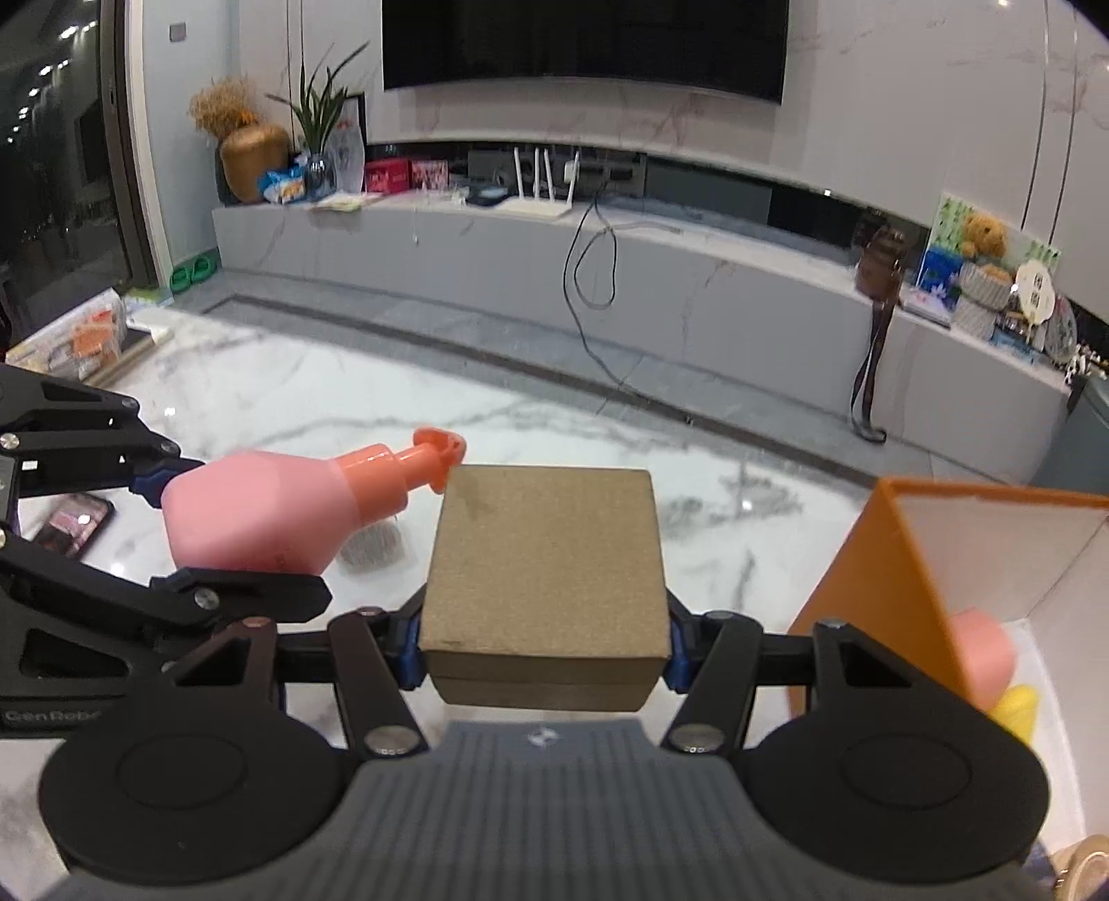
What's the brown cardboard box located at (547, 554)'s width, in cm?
5.0 cm
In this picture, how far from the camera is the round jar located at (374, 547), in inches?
10.4 in
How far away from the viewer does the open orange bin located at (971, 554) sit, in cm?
19.0 cm
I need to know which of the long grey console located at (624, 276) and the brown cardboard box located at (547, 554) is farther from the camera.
the long grey console
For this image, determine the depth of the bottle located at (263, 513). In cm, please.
12.6 cm
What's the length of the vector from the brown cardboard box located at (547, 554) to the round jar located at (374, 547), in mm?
180 mm
